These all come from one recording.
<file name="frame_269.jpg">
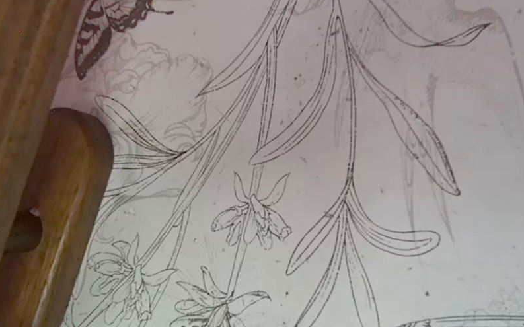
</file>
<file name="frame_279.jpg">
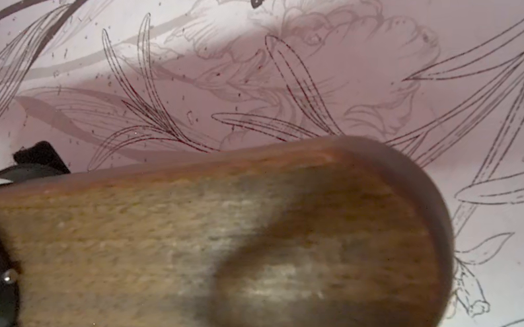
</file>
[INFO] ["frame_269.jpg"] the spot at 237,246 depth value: 0.223 meters
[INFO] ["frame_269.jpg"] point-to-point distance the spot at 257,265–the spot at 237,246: 0.013 meters
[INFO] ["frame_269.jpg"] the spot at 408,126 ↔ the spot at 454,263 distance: 0.060 meters
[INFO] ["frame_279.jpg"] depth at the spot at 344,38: 0.184 meters
